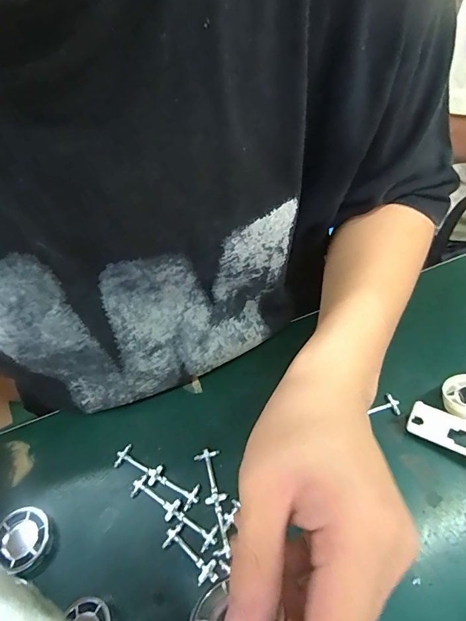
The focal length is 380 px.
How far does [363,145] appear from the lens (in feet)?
0.783

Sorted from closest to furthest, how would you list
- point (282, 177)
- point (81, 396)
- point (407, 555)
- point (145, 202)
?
point (407, 555) → point (145, 202) → point (282, 177) → point (81, 396)

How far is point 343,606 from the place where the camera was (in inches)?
5.13

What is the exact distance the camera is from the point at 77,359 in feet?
0.831

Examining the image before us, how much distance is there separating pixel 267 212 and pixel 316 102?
67mm

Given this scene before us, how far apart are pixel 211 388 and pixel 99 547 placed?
138mm

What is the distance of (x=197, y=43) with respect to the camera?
0.171 meters

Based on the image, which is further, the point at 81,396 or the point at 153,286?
the point at 81,396

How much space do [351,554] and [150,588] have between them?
172 millimetres

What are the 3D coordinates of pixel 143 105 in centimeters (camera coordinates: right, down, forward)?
(-4.1, -9.4, 17.6)

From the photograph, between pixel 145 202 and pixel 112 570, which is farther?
pixel 112 570

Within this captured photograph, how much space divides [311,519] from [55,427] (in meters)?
0.245

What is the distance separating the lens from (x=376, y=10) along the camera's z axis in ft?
0.616

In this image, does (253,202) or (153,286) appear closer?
(253,202)

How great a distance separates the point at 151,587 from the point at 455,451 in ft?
0.752

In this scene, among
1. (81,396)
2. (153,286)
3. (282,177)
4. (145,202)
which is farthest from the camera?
(81,396)

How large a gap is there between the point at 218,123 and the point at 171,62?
3.5cm

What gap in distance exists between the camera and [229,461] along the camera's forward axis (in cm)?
29.2

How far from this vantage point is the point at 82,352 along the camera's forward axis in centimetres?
25.0

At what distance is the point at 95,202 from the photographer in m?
0.197

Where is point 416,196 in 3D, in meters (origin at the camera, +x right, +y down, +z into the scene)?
(0.143, -0.089, 0.299)

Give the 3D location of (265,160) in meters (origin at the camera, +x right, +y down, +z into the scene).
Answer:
(0.019, -0.087, 0.224)

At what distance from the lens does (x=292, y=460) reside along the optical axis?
6.39 inches
